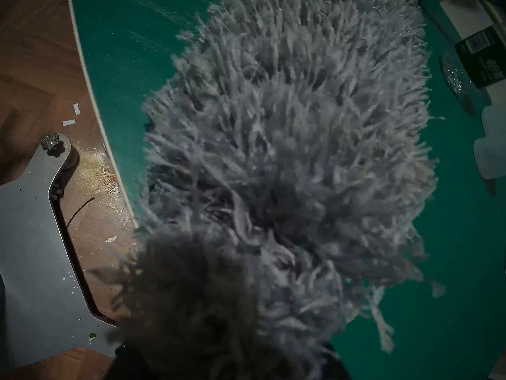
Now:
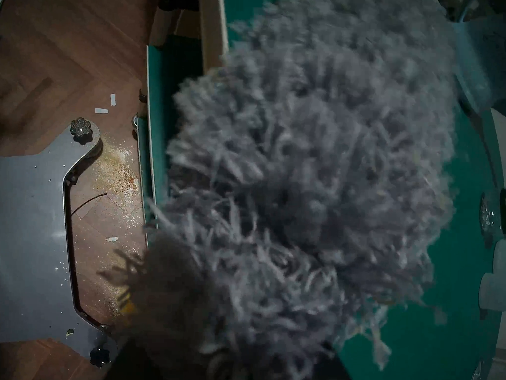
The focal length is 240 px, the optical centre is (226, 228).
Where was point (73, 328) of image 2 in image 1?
[95, 332]
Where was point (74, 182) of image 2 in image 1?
[61, 195]
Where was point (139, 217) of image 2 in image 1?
[130, 212]
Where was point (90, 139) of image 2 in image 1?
[63, 150]
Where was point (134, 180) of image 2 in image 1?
[116, 178]
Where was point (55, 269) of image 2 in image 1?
[63, 279]
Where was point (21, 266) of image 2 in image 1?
[30, 285]
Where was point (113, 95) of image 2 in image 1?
[76, 104]
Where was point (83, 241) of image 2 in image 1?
[85, 248]
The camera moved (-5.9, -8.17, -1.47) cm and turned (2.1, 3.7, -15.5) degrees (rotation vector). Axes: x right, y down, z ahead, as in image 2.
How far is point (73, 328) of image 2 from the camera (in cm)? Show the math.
Match in image 1: (95, 332)
Lens distortion: too large to triangulate
Estimated depth ≈ 65.9 cm
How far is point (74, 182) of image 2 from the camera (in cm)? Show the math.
Match in image 1: (61, 195)
Lens distortion: too large to triangulate
Estimated depth ≈ 73.3 cm
